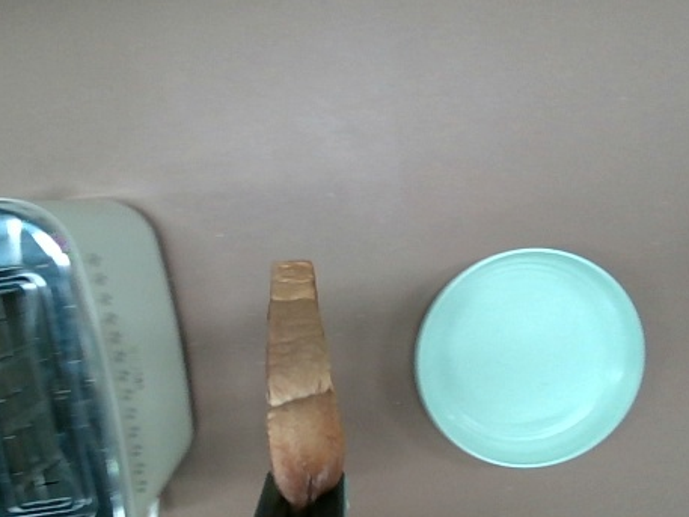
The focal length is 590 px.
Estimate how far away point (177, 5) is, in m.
0.497
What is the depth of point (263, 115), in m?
0.509
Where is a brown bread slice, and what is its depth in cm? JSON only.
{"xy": [303, 376], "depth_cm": 16.1}
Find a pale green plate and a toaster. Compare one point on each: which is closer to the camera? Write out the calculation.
Pale green plate: pixel (531, 356), depth: about 53.0 cm
Toaster: pixel (133, 353), depth: about 41.1 cm
Compare the depths: 41.1 < 53.0
Closer: toaster
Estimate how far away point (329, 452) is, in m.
0.143
